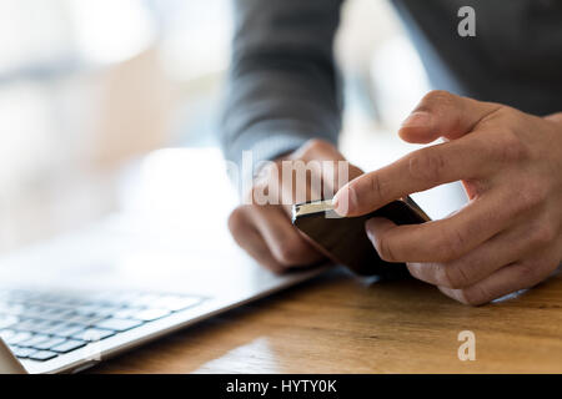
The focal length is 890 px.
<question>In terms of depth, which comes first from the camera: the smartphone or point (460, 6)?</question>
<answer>the smartphone</answer>
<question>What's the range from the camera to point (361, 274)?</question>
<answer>63.2 cm</answer>
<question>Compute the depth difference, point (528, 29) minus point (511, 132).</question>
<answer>28.0 cm</answer>
